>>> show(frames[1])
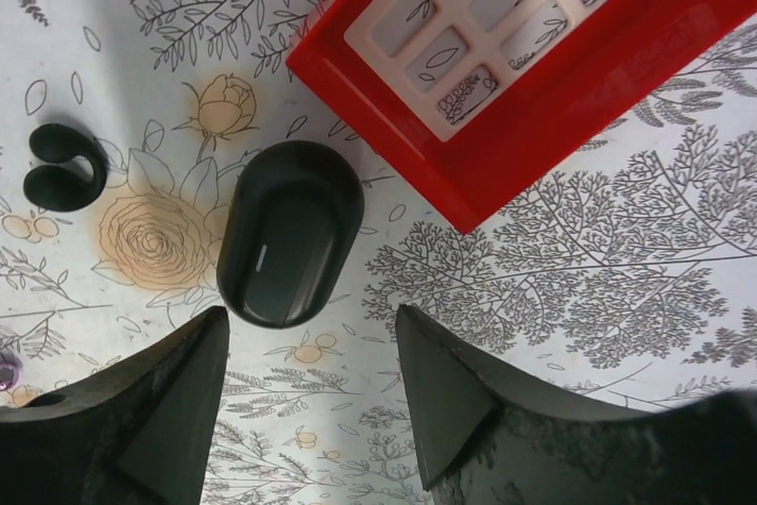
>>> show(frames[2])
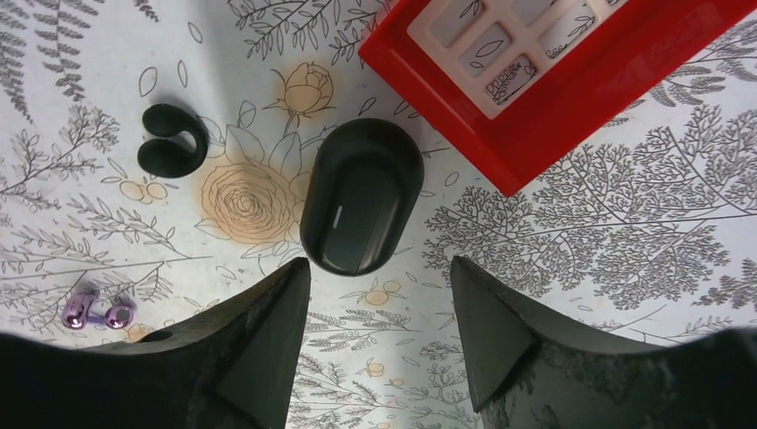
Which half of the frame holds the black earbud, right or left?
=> left
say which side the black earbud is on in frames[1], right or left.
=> left
